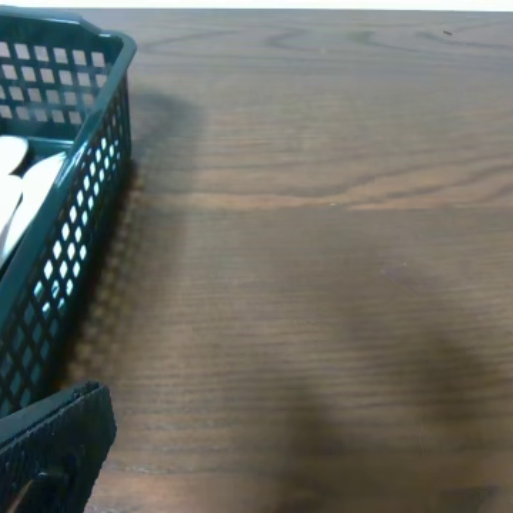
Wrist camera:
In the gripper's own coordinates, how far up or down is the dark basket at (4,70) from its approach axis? 5.6 centimetres up.
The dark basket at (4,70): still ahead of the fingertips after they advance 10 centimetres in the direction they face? Yes.
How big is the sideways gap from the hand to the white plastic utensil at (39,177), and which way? 19.6 centimetres left.
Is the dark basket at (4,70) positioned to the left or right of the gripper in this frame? Left.
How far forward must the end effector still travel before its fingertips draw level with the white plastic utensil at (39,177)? 23.2 centimetres.
